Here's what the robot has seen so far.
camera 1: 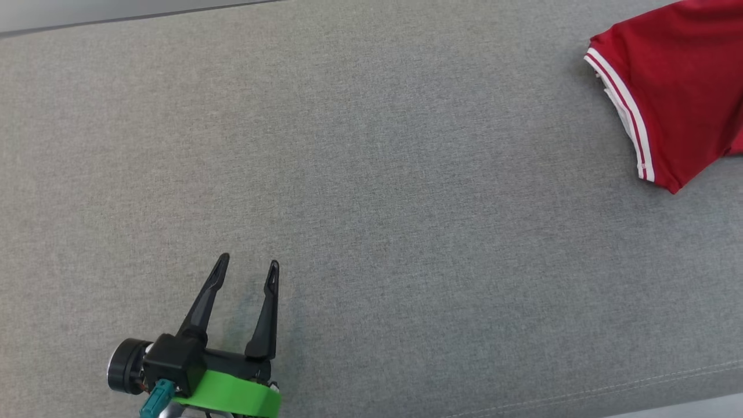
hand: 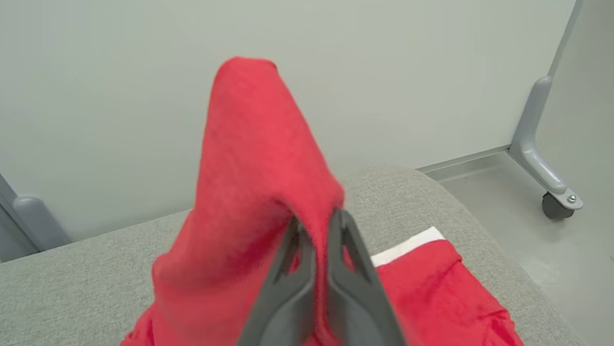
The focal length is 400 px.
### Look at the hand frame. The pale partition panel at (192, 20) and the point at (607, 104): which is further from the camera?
The point at (607, 104).

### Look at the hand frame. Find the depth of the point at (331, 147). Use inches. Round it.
30 in.

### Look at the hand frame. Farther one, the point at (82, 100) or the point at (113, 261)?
The point at (82, 100).

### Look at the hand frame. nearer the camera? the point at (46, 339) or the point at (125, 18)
The point at (46, 339).

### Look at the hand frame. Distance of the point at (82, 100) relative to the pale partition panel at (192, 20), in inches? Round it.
7 in.

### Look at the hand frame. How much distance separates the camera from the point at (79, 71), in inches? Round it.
21 in.

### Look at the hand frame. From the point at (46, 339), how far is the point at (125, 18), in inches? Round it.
15 in.

